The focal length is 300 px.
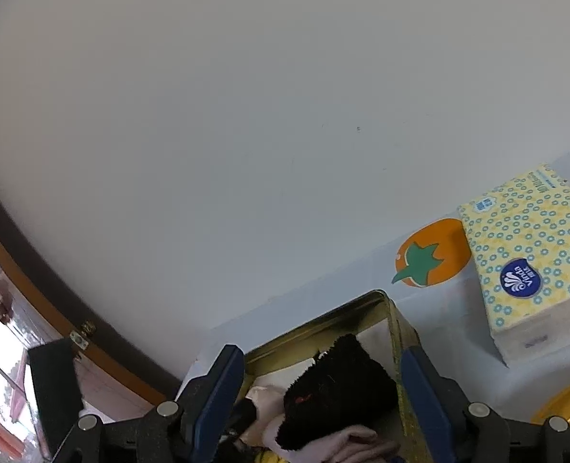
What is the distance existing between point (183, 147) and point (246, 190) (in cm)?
10.2

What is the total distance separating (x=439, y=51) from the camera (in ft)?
0.77

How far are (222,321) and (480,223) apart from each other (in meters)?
0.47

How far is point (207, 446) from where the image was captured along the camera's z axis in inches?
2.55

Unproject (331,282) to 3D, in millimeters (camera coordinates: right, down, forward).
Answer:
(64, 69, 395)

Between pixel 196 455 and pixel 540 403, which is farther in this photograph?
pixel 540 403

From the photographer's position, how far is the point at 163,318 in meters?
0.57

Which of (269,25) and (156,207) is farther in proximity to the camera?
(156,207)

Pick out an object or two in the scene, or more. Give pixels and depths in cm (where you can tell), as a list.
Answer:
- tissue pack (543, 255): 13.2 cm
- tin (395, 327)
- black fuzzy cloth (342, 389)

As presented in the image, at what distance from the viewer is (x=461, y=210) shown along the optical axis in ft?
0.77

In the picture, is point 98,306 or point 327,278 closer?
point 327,278

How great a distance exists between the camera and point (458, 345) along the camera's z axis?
0.20 m

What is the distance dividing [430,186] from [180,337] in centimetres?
57.3

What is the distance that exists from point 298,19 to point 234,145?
0.17 meters

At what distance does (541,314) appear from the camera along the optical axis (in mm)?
114

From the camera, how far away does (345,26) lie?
0.24 metres

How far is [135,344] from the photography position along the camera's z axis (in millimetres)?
679

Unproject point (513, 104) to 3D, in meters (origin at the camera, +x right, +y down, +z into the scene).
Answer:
(0.244, -0.155, 0.234)
